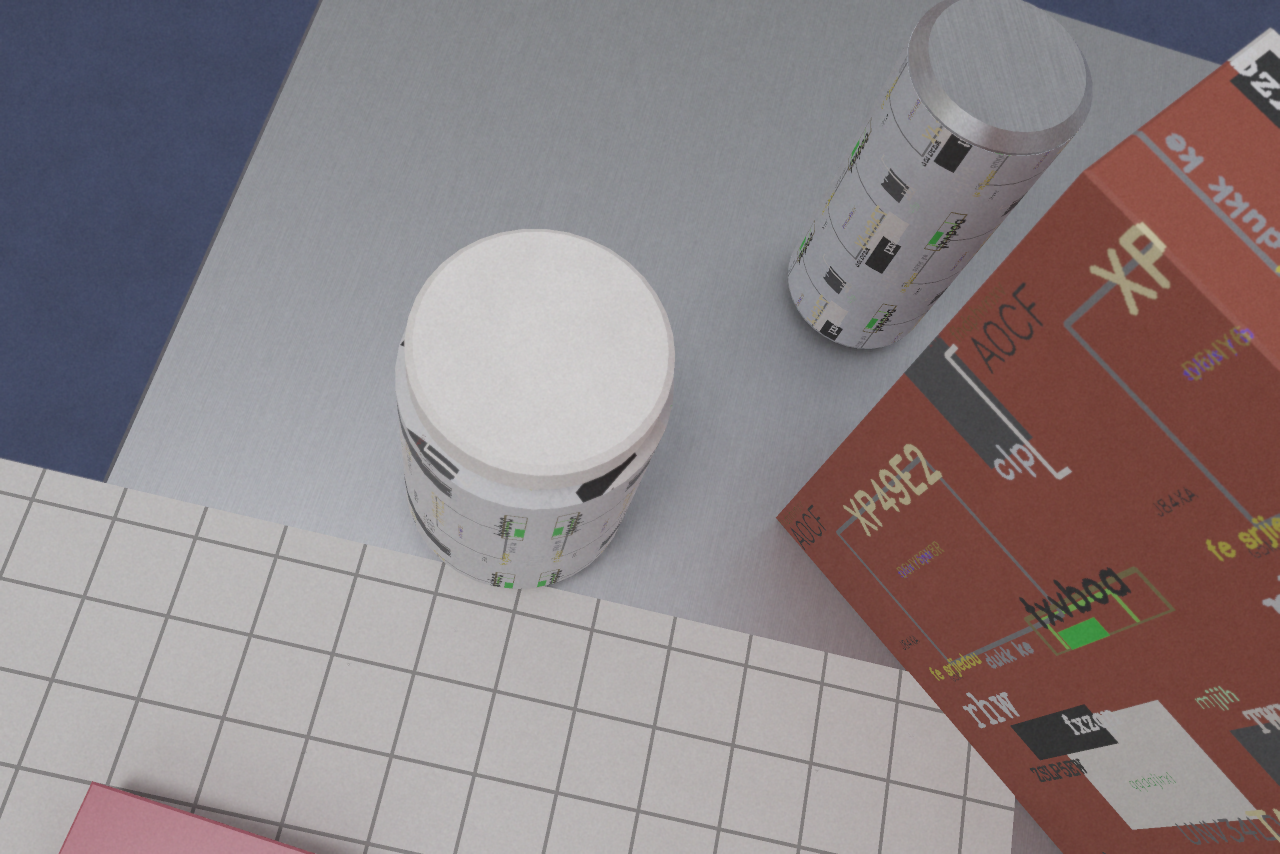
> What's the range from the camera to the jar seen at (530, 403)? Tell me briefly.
The range from the camera to the jar seen at (530, 403) is 292 mm.
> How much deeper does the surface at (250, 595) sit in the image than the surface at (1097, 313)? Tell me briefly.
The range offset of the surface at (250, 595) beyond the surface at (1097, 313) is 145 mm.
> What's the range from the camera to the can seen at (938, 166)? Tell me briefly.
Looking through the camera, the can seen at (938, 166) is about 335 mm away.
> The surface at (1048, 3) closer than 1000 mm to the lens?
no
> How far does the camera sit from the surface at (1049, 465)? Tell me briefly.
The camera sees the surface at (1049, 465) at a depth of 272 mm.
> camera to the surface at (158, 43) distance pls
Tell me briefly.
The surface at (158, 43) has a depth from the camera of 1398 mm.
